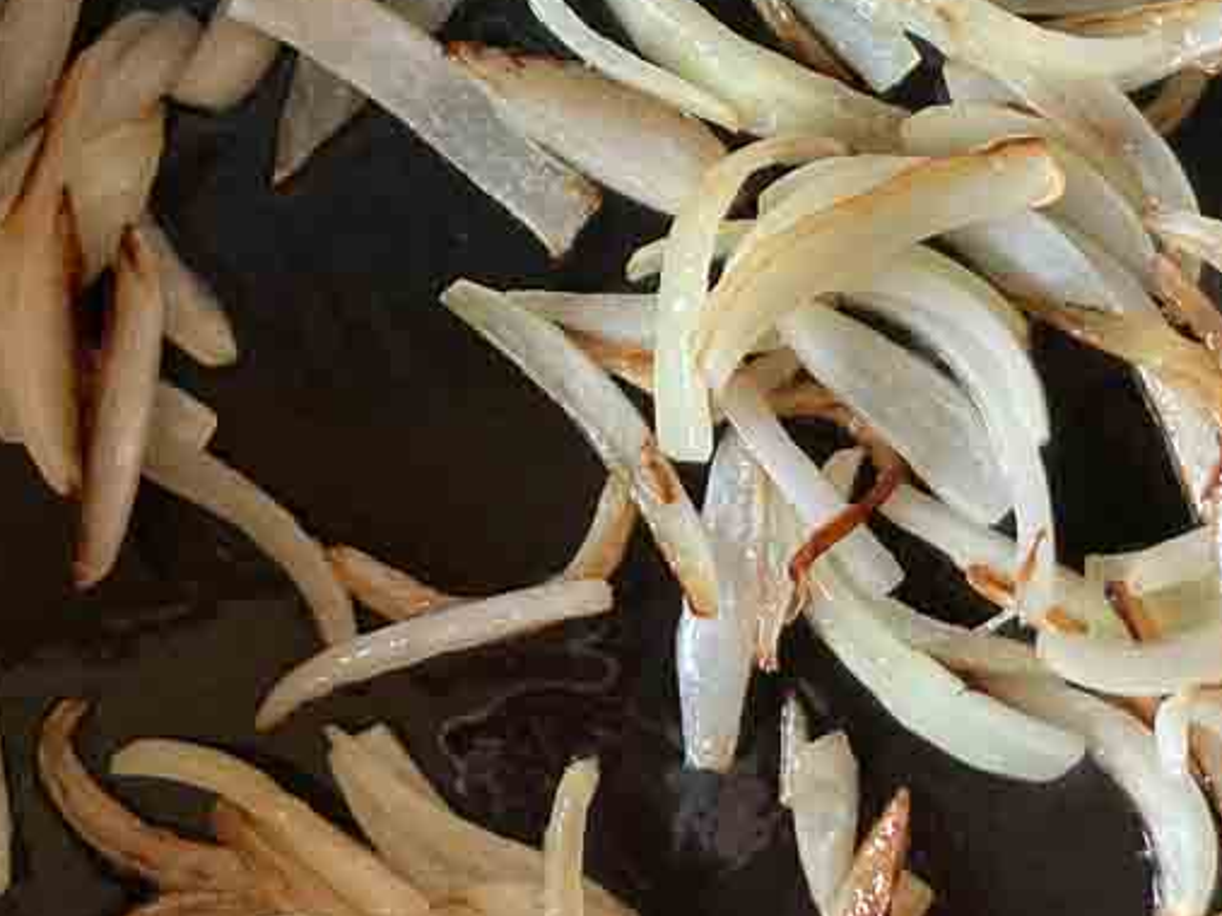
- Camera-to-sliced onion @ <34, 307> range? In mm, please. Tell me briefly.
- It's roughly 393 mm from the lens.
